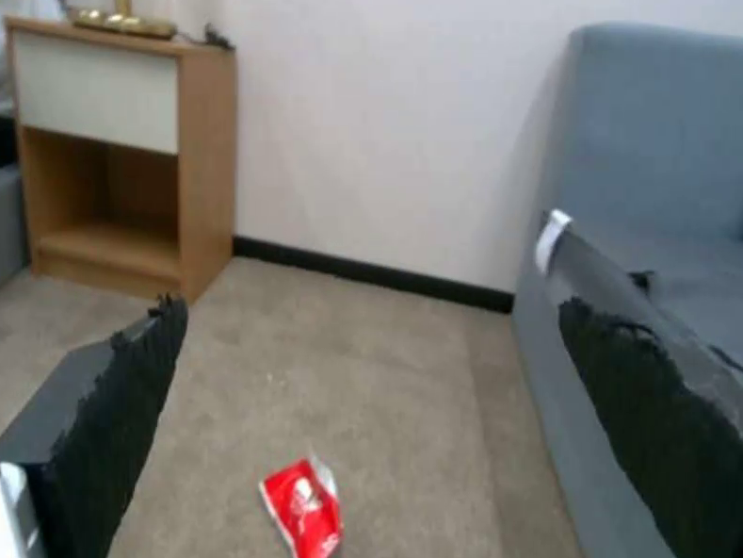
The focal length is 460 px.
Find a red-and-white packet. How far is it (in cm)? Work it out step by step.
Position in the image: (298, 494)
Endpoints: (287, 467), (330, 554)
Size in the image = √((330 − 287)² + (554 − 467)²) = 97 px
Real size ≈ 14.2 cm
Distance from the camera = focal length × real size ÷ size in the image = 460 × 14.2 ÷ 97 = 67.3 cm
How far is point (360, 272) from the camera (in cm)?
132.9
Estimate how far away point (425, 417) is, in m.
0.891
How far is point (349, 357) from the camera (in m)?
1.021
